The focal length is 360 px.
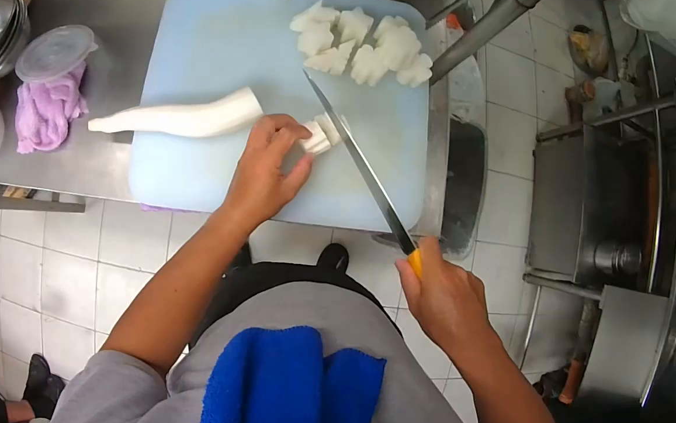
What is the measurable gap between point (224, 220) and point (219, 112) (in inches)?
5.07

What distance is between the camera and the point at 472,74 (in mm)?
871

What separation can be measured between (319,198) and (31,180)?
0.460 m

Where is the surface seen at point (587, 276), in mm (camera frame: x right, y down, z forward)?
(919, 234, 1062)

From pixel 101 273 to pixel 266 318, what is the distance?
121.0 centimetres

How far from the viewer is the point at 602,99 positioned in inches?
56.07

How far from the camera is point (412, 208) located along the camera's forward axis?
46.5cm

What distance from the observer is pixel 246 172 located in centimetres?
38.8

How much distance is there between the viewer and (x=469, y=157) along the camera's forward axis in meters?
0.945

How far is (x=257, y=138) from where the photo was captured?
391 mm

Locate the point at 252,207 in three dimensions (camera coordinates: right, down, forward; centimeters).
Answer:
(-9.2, -0.4, 38.1)

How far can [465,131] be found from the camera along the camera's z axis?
3.198 feet

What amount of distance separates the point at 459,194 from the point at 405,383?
768 mm

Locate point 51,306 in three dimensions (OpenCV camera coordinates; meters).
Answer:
(-1.225, 0.428, 1.152)

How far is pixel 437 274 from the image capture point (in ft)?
1.123

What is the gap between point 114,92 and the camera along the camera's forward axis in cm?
46.0
